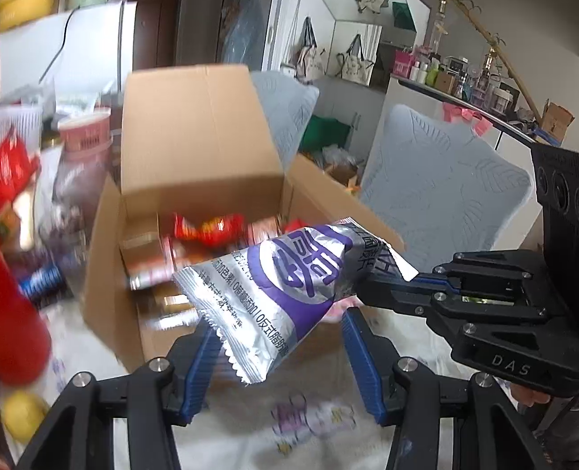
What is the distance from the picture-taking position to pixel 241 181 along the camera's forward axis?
1.214 ft

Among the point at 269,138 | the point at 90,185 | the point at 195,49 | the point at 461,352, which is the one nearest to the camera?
the point at 461,352

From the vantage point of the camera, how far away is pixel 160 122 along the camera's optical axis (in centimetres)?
34.6

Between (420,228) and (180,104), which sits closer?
(180,104)

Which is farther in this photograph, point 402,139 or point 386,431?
point 402,139

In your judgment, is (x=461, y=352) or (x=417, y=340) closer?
(x=461, y=352)

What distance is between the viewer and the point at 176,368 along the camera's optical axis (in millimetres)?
73

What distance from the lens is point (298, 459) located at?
0.17 metres

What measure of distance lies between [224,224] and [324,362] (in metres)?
0.19

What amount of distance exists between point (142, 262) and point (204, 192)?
137 millimetres

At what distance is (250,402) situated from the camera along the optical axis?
8.36 inches

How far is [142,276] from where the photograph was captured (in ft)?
0.82

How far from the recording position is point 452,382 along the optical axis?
2.65 inches

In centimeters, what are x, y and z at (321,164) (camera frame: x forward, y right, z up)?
(207.6, 25.0, 54.8)

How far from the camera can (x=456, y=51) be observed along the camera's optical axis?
4.343 feet

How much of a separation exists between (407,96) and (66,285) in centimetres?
178.5

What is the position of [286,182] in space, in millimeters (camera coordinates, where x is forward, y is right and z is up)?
(394, -5, 76)

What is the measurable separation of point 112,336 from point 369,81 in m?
2.76

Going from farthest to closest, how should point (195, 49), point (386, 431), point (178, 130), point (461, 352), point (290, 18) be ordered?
1. point (195, 49)
2. point (290, 18)
3. point (178, 130)
4. point (386, 431)
5. point (461, 352)

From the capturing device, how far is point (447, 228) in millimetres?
607

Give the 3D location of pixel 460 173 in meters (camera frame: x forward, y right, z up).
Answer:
(0.589, 0.436, 0.158)

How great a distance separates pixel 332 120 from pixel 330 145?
8.76 inches

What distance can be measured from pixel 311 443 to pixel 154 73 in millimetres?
559
